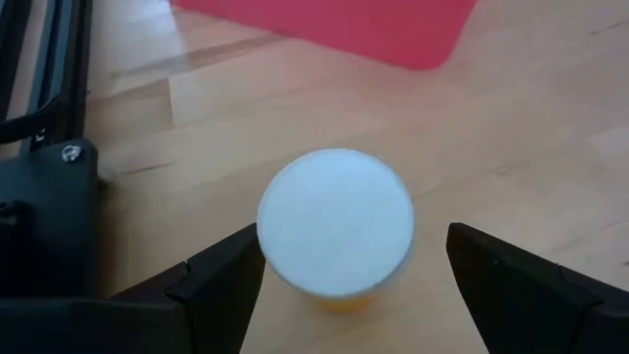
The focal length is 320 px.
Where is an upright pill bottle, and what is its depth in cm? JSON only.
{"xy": [335, 221], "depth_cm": 8.6}
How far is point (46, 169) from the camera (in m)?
0.160
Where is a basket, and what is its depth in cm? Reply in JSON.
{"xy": [334, 28], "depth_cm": 21.3}
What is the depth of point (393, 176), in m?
0.093
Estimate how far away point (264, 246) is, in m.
0.084
